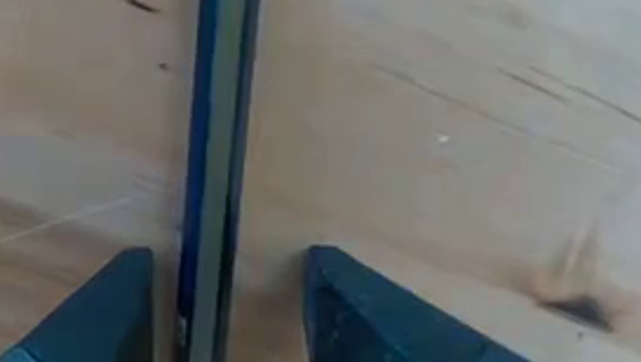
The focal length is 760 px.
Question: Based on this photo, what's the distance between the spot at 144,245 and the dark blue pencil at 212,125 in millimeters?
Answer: 19

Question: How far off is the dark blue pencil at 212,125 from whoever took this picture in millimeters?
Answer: 97

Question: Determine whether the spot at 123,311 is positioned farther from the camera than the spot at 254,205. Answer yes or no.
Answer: no

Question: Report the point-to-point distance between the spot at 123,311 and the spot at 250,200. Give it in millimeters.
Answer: 29

